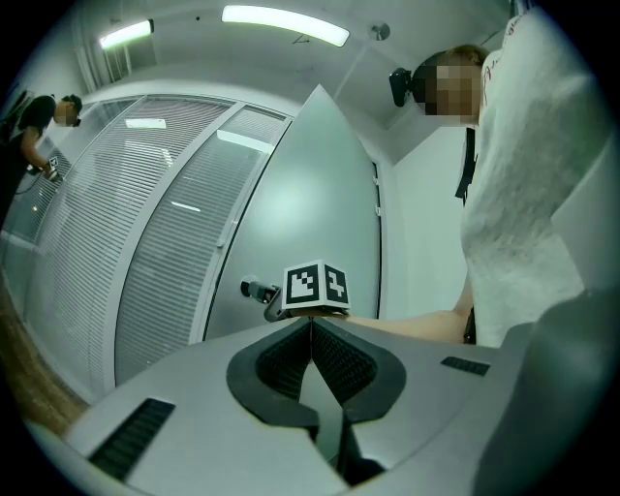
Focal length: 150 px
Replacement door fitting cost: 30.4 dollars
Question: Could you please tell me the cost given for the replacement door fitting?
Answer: The replacement door fitting costs 30.4 dollars.

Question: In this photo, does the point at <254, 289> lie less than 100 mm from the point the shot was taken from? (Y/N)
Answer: N.

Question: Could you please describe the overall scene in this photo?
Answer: This is a wide-angle view of an indoor space with a frosted door, glass partitions with blinds and bright ceiling lights. A gripper with dark jaws fills the foreground, with a marker cube just beyond it. Someone in a light top is close by on the right, and someone in dark clothing is over on the left.

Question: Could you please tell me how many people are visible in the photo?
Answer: There are two people visible.

